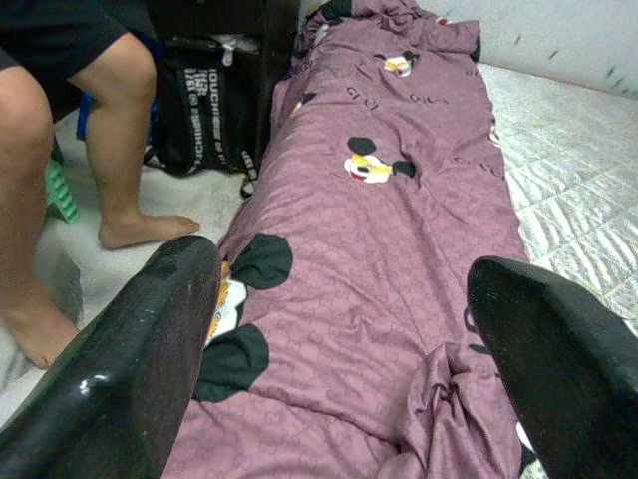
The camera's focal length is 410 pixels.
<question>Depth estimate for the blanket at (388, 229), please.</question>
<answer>Approximately 0.599 m.</answer>
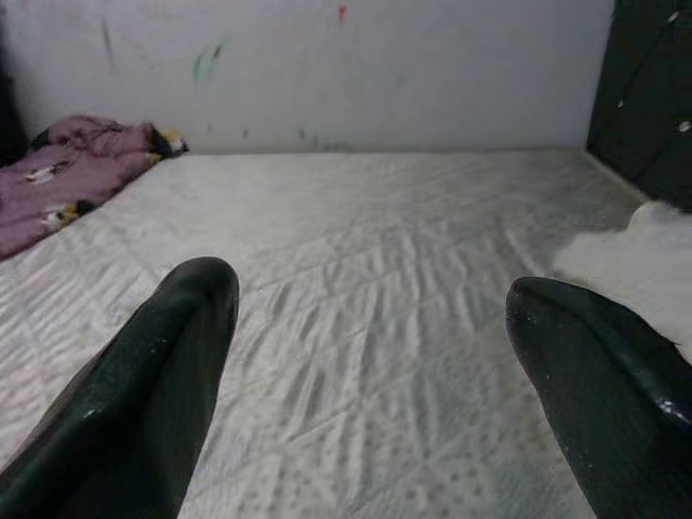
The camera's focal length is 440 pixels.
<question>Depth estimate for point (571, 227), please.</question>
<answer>Approximately 0.850 m.</answer>
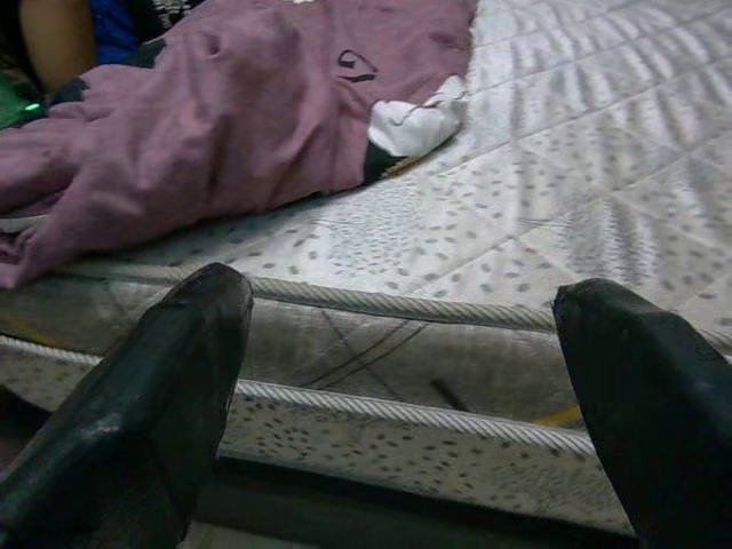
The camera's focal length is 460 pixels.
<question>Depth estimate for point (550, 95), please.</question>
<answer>Approximately 0.478 m.</answer>
